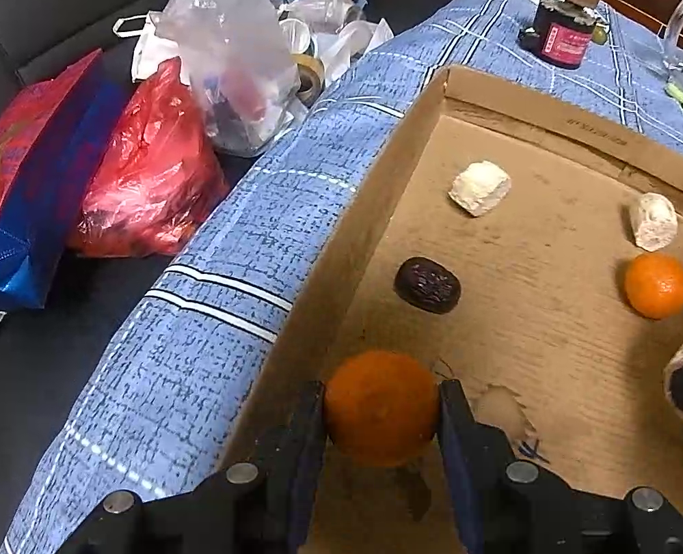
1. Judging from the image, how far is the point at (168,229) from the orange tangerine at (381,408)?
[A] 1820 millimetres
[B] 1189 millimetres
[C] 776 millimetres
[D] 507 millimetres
D
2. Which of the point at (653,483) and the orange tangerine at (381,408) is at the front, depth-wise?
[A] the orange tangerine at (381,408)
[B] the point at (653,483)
A
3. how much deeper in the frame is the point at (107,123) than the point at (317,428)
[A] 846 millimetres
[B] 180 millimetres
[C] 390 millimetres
C
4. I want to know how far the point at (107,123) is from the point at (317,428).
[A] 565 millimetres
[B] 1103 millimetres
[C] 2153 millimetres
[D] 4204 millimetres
A
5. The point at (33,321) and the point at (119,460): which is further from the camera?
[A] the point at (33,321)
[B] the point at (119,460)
A
